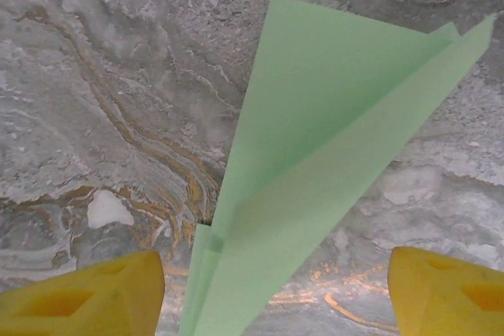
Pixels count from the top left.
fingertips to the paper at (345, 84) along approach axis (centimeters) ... 7.2
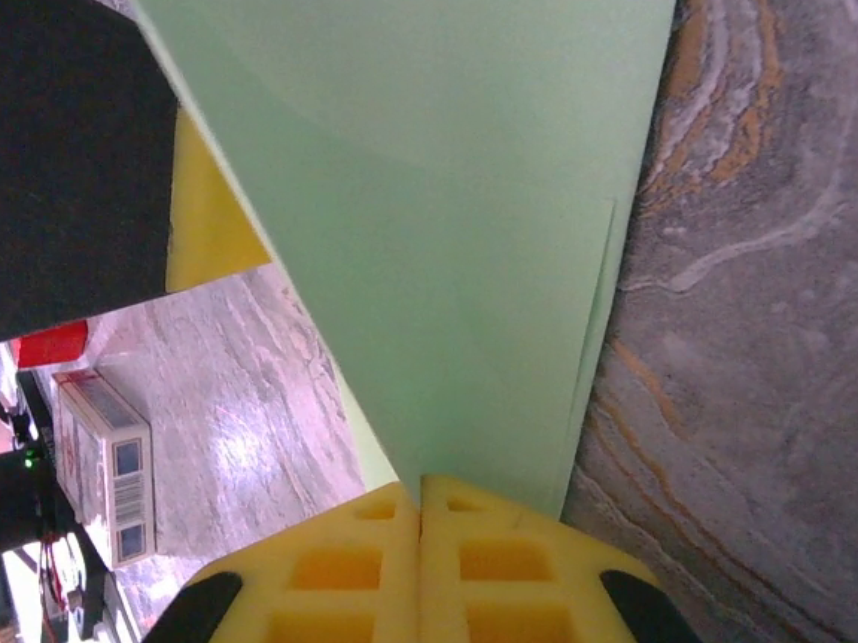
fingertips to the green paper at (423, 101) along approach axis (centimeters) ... 1.0
